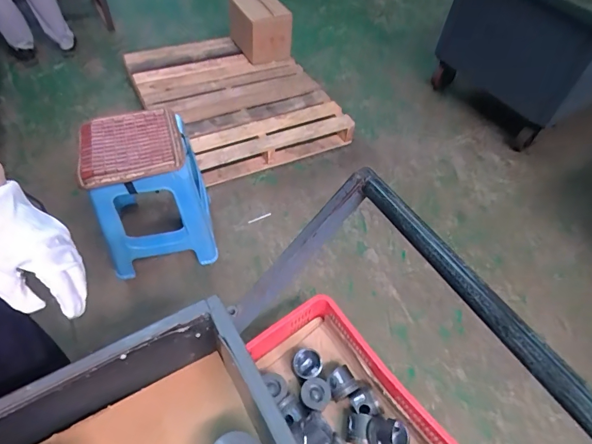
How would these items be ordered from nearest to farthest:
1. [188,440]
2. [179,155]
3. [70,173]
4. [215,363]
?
1. [188,440]
2. [215,363]
3. [179,155]
4. [70,173]

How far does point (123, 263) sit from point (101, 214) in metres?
0.23

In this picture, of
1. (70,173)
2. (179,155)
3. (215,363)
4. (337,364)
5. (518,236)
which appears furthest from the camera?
(70,173)

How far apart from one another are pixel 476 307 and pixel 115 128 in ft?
3.53

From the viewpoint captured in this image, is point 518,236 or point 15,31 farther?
point 15,31

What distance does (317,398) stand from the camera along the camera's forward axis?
1.07 meters

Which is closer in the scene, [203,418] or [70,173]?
[203,418]

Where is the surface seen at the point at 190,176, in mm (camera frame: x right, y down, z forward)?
(-314, -135, 1140)

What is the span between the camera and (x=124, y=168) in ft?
3.42

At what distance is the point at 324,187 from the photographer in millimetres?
1772

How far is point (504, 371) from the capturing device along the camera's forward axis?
47.87 inches

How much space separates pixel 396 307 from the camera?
4.380 feet

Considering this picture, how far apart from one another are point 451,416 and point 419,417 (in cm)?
21.0

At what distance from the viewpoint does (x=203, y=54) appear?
74.52 inches

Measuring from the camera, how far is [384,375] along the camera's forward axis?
1.06m

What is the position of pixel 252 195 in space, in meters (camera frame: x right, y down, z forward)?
(-0.181, -0.109, 1.601)

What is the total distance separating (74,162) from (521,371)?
6.140 ft

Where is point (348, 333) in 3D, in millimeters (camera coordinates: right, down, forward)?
(154, 326, 1123)

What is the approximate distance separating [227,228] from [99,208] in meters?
0.51

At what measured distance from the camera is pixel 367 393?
3.562ft

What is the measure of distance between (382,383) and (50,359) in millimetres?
808

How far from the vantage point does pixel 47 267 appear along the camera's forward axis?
0.39m

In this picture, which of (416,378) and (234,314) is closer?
(234,314)
